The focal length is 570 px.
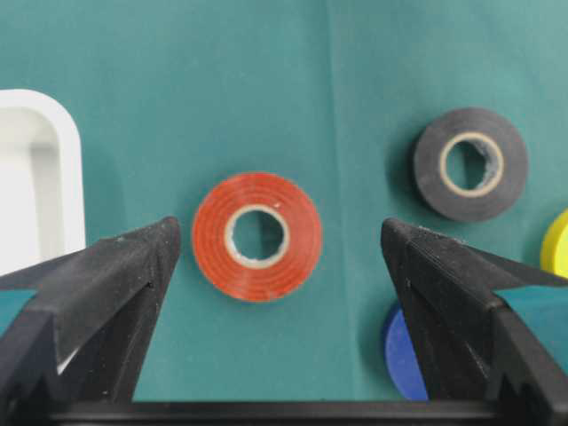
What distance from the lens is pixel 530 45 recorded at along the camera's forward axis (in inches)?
13.67

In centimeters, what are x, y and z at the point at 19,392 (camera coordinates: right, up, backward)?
(-3.9, -2.8, -8.5)

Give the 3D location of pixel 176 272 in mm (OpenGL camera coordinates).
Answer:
(-60, -39, -344)

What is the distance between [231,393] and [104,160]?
0.16 meters

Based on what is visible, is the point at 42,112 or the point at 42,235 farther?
the point at 42,235

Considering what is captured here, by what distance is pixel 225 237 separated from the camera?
32.6 cm

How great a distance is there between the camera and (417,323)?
137 millimetres

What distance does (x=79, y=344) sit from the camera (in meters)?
0.10

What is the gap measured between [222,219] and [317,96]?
0.10 metres

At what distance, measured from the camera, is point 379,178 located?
1.134 ft

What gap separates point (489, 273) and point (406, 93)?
253mm

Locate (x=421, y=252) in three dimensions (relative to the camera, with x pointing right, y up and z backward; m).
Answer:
(0.034, -0.010, -0.130)

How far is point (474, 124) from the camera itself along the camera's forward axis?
1.077 ft

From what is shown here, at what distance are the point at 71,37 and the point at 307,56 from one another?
0.476 feet

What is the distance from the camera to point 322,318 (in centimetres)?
34.4

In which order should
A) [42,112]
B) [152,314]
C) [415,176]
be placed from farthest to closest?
[415,176] → [42,112] → [152,314]

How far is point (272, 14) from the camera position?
0.35m

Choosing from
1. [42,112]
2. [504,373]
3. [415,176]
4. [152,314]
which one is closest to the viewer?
[504,373]

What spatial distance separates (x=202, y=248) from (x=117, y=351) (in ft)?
0.64

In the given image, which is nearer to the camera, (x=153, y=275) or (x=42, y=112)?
(x=153, y=275)

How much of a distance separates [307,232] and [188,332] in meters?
0.10

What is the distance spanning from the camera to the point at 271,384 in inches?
13.53

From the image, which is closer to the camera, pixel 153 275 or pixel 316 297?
pixel 153 275
